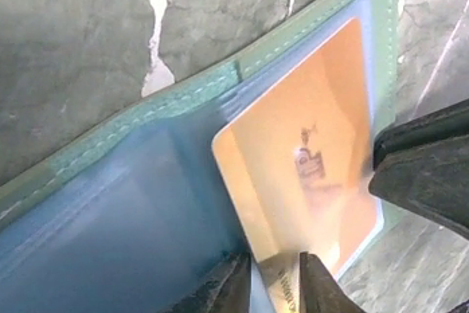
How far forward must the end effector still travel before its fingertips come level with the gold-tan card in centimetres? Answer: roughly 2.1 cm
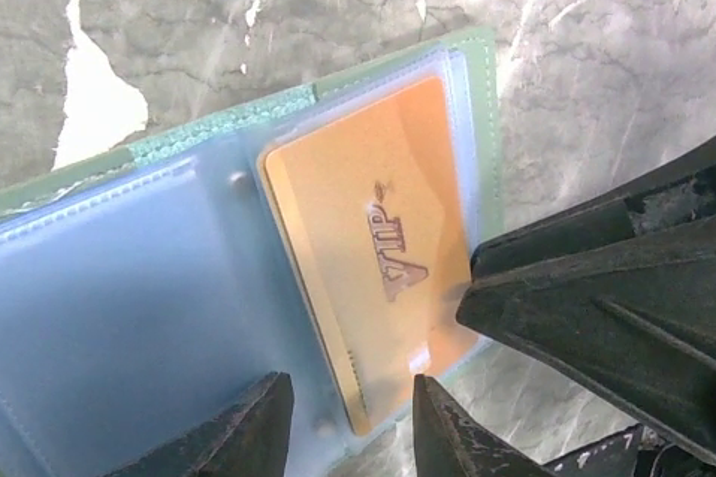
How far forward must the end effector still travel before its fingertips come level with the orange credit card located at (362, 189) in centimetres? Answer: roughly 3.0 cm
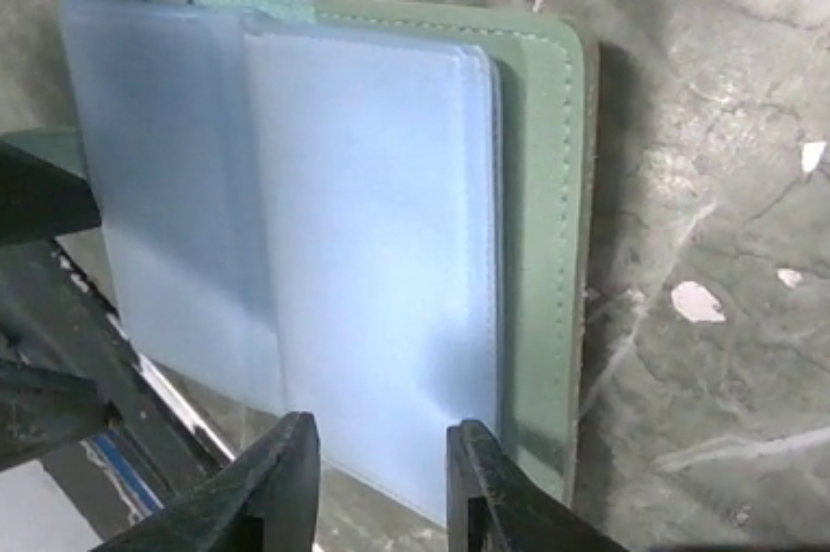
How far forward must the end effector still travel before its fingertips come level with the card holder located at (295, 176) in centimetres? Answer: roughly 4.6 cm
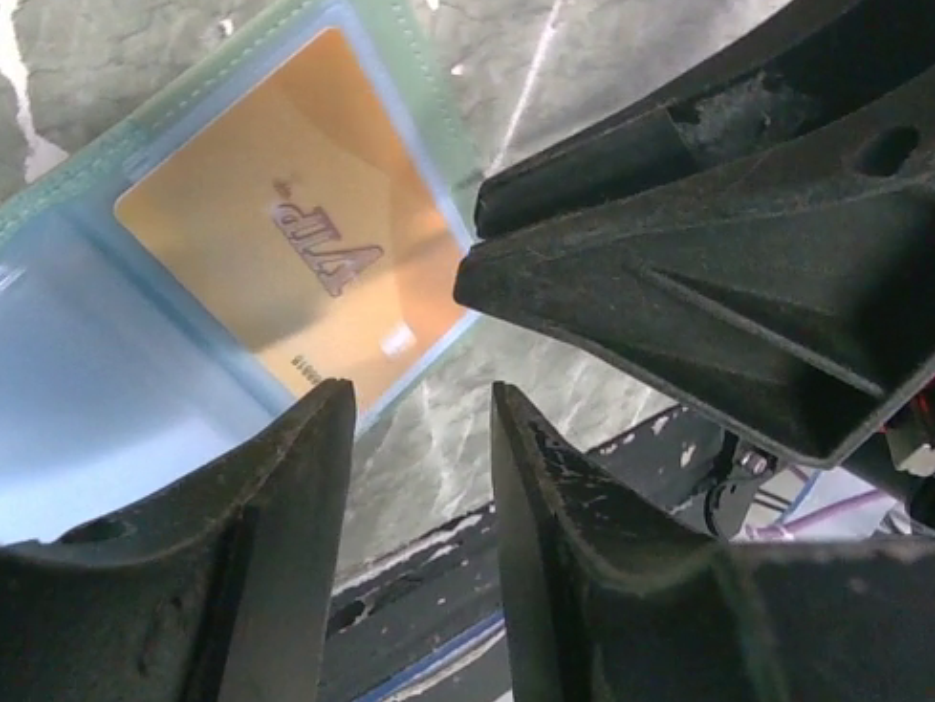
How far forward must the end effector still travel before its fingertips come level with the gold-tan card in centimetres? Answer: roughly 3.3 cm
